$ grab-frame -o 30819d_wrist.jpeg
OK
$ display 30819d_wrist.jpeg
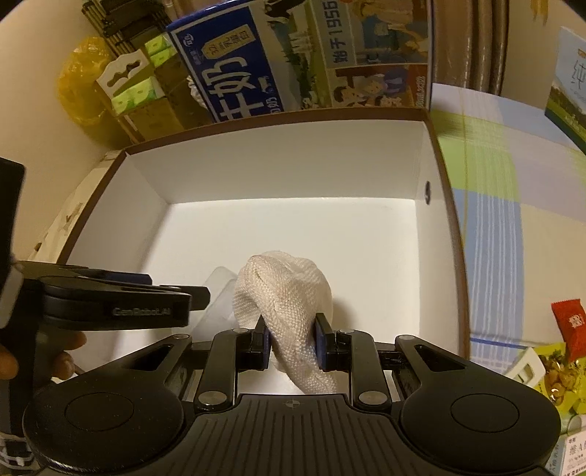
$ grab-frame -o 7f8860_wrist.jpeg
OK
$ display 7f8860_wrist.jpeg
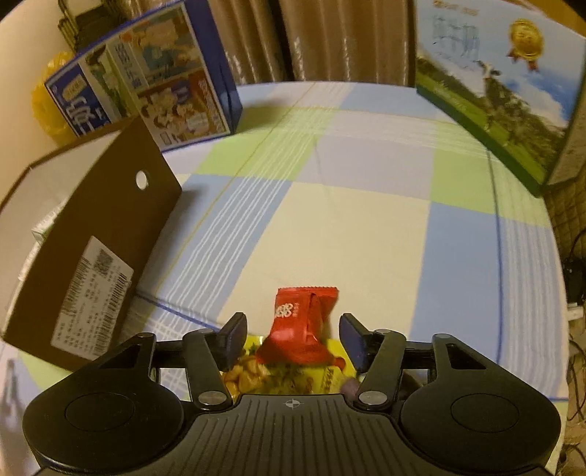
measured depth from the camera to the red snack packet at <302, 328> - 17.2 cm
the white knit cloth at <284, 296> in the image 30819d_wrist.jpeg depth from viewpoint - 11.6 cm
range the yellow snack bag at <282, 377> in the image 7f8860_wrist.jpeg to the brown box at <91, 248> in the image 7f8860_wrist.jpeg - 18.5 cm
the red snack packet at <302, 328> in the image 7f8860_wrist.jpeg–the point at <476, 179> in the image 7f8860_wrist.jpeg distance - 24.8 cm
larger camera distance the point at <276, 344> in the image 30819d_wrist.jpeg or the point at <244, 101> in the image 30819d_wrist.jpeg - the point at <244, 101> in the image 30819d_wrist.jpeg
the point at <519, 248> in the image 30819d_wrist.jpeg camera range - 21.7 cm
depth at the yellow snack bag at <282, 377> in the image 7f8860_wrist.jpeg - 17.0 cm
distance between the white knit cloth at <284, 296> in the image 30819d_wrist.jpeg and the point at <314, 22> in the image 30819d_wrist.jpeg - 26.3 cm
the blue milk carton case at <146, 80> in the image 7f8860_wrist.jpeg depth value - 28.0 cm
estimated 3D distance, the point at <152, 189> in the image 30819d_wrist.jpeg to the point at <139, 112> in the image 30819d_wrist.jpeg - 86.9 cm
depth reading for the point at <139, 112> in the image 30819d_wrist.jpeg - 90.6 cm
